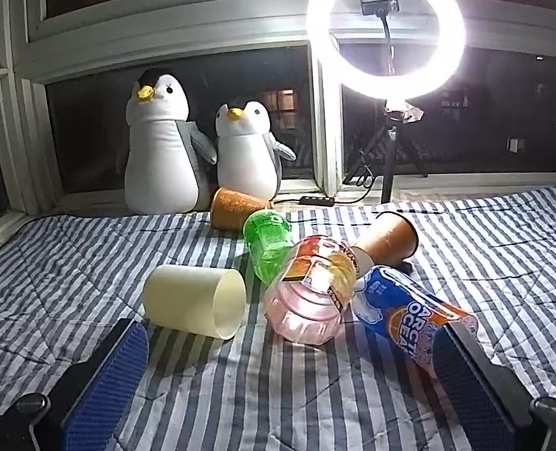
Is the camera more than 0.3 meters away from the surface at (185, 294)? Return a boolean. True
